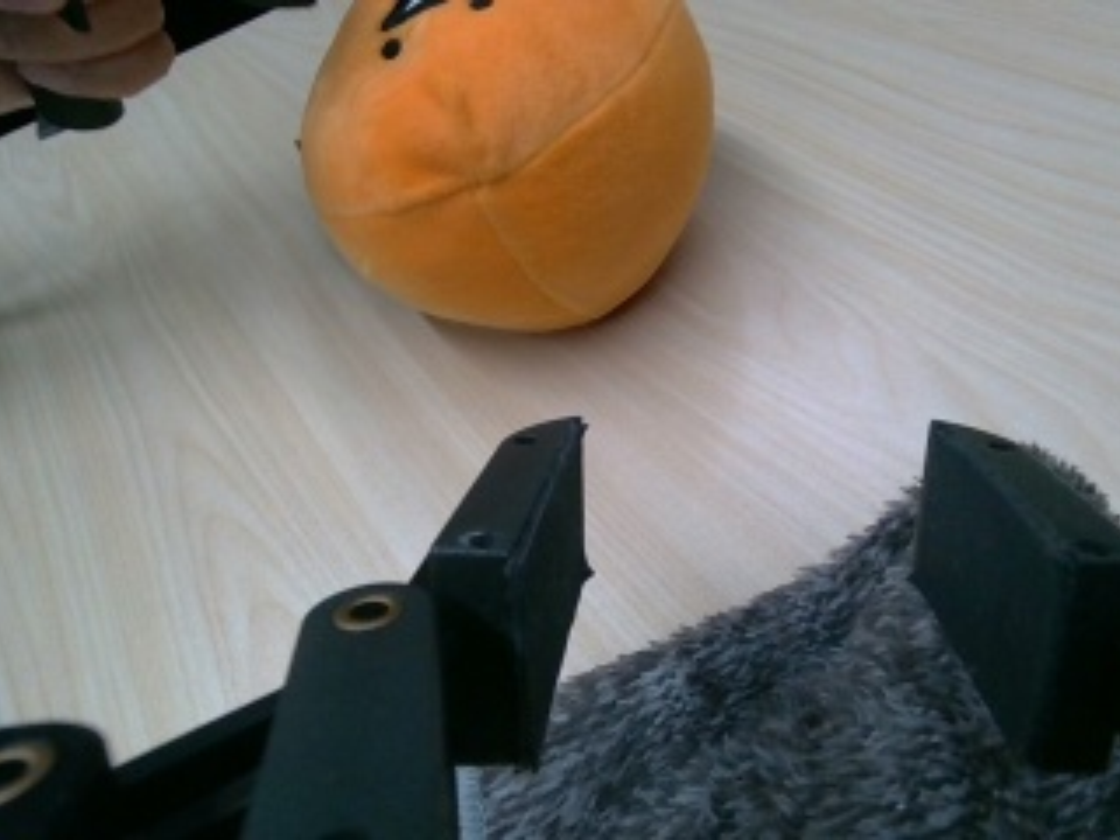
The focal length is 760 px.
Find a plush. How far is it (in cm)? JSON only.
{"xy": [516, 155], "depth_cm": 18.9}
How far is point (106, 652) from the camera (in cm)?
20.9
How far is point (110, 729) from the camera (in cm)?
19.4
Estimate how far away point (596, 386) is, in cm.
23.8
